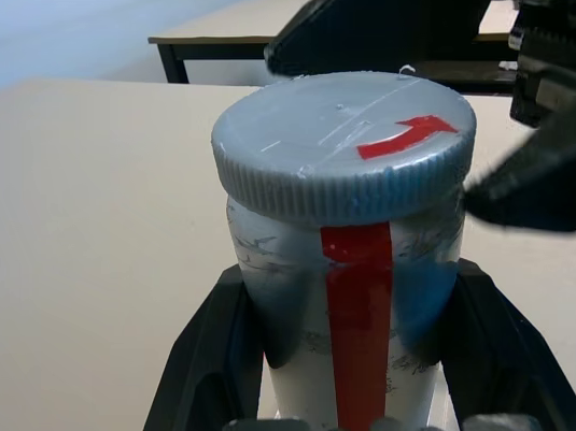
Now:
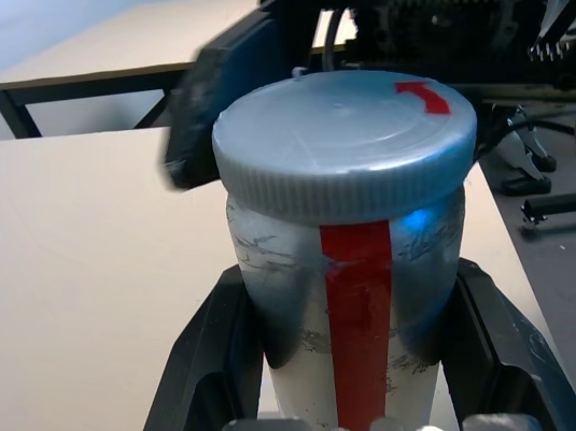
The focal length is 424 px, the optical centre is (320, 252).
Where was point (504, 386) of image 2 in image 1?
on the gripper
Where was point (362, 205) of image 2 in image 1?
moved
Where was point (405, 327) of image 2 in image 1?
on the gripper
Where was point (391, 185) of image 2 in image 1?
moved
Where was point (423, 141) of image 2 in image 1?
moved
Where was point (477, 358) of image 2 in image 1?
on the gripper
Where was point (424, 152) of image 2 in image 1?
moved
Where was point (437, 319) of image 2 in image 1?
on the gripper
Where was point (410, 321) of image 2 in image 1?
on the gripper
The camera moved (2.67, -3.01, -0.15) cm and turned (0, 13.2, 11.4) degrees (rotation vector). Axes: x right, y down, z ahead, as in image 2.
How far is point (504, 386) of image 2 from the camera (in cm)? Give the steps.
In image 1: it moves with the camera, so can't triangulate
Depth ~ 8.1 cm
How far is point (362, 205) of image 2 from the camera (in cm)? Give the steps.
In image 1: it moved, so can't triangulate
Depth ~ 7.3 cm
